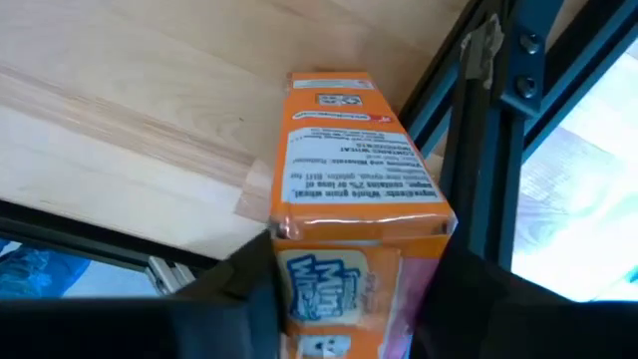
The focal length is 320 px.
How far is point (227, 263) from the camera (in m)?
0.072
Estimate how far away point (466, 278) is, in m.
0.067
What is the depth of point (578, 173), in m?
0.215
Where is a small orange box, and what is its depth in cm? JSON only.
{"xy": [361, 171], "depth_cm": 8.1}
